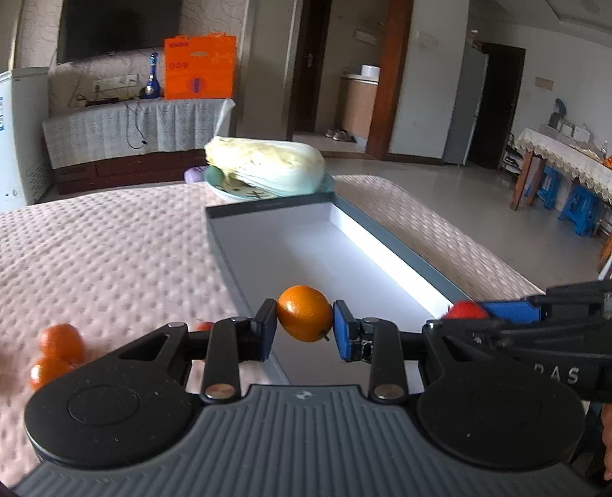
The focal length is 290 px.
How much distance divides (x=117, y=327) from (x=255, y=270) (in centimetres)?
14.6

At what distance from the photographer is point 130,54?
1.357 m

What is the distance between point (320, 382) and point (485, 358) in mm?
144

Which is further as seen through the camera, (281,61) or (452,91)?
(452,91)

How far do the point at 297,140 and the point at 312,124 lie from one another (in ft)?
2.477

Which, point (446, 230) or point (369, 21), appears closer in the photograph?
point (446, 230)

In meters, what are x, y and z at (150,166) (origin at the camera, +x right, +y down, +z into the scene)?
(-0.918, -0.438, 1.480)

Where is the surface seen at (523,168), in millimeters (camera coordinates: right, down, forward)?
(1901, -618, 1891)

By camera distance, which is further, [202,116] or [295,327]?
[202,116]

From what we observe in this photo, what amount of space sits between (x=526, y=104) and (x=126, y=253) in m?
4.675

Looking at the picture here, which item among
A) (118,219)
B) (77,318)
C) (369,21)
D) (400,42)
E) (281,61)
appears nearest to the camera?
(77,318)

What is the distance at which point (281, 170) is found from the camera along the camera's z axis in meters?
0.393

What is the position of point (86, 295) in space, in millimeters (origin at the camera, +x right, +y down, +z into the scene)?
(-214, 54, 216)

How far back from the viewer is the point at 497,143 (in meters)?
3.288

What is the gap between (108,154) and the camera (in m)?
1.337

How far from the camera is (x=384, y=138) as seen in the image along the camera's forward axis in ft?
8.202

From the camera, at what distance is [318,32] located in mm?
2740

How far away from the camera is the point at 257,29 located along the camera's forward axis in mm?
1587

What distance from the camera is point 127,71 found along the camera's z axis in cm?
141.8

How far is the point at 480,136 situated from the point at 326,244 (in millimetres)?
4251

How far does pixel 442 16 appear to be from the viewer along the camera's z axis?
1.899 meters

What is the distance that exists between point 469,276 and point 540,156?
2609 millimetres

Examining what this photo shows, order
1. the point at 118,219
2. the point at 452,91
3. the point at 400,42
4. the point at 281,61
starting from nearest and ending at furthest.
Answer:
the point at 118,219 → the point at 281,61 → the point at 400,42 → the point at 452,91
